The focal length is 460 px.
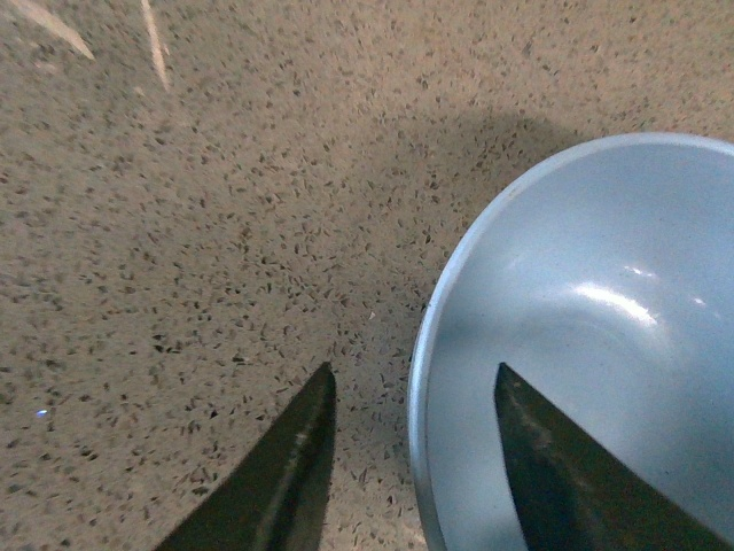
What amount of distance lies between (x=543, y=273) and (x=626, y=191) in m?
0.03

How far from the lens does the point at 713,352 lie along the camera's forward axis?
14.3cm

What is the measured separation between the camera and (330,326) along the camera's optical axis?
0.14m

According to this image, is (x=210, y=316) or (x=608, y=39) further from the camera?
(x=608, y=39)

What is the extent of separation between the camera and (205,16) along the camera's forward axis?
159 millimetres

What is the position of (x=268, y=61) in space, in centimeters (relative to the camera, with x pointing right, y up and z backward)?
(-3.4, 7.7, -15.9)

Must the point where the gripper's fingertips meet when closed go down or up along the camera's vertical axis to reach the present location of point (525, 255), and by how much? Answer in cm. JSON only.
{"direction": "up", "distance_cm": 2.9}

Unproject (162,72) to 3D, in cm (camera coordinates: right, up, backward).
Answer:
(-6.8, 7.0, -15.2)

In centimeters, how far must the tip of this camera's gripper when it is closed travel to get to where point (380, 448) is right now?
4.6

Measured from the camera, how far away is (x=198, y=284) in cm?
13.8

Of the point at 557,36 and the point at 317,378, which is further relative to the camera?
the point at 557,36

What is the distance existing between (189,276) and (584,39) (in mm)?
180

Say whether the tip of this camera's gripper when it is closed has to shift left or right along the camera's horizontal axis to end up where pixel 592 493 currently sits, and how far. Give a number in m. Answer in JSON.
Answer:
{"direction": "right", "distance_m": 0.023}

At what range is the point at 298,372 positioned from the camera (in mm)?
138

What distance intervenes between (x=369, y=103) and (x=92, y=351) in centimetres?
12.0

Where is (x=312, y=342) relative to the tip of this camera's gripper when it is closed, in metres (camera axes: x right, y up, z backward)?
(-0.025, 0.003, -0.039)

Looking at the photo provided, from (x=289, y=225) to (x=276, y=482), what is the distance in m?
0.10

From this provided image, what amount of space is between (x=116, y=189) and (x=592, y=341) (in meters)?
0.16

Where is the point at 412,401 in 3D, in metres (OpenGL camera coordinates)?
(0.009, -0.023, -0.090)

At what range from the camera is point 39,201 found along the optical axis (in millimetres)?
135

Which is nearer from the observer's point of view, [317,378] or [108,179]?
[317,378]

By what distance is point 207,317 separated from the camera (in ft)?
0.45

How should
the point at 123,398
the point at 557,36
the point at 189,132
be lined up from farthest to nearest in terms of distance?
the point at 557,36 → the point at 189,132 → the point at 123,398

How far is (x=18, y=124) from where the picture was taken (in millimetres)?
139

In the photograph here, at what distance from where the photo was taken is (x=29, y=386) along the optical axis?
12.4 centimetres

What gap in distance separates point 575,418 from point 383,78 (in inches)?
5.27

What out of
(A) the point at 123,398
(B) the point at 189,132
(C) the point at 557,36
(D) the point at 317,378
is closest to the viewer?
(D) the point at 317,378
